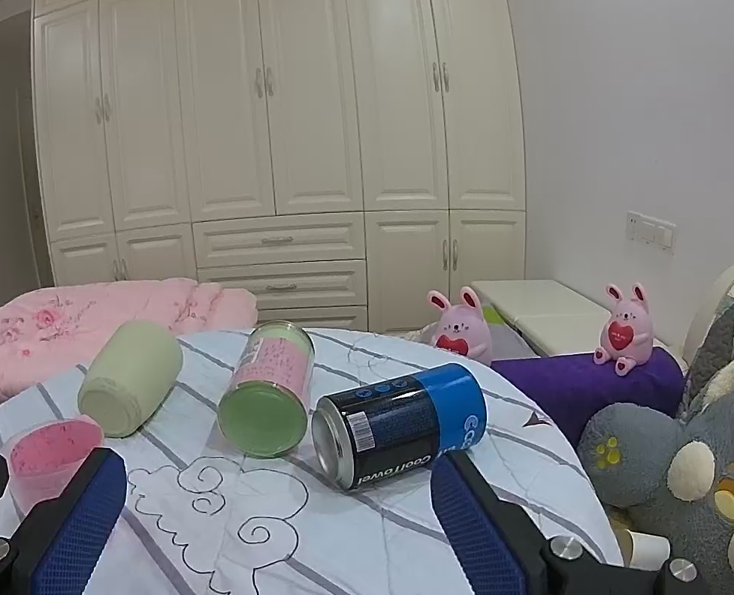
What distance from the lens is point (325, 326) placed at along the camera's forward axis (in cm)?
219.8

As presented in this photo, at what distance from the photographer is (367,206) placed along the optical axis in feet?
6.839

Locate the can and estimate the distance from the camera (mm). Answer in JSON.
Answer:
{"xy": [398, 425], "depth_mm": 285}

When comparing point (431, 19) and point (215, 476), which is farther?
point (431, 19)

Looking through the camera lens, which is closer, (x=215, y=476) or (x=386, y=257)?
(x=215, y=476)

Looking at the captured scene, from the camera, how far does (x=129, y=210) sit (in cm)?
196.4

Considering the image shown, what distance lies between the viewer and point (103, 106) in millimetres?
1816

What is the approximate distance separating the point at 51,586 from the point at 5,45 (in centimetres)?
389.8

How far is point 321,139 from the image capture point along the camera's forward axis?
1.988 metres

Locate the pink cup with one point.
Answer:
(52, 459)

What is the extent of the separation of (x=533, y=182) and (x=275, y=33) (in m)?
1.345

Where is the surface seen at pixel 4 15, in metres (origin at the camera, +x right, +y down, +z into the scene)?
(-2.264, -2.020, 1.957)

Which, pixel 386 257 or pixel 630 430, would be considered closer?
pixel 630 430

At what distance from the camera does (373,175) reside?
2.053 metres

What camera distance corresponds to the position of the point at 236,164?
197.3 centimetres

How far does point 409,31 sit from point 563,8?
2.426 ft

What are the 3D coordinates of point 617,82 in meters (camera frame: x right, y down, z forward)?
(0.858, -0.705, 1.248)

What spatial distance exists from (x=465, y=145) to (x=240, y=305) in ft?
4.163

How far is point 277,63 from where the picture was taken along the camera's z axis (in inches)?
73.80
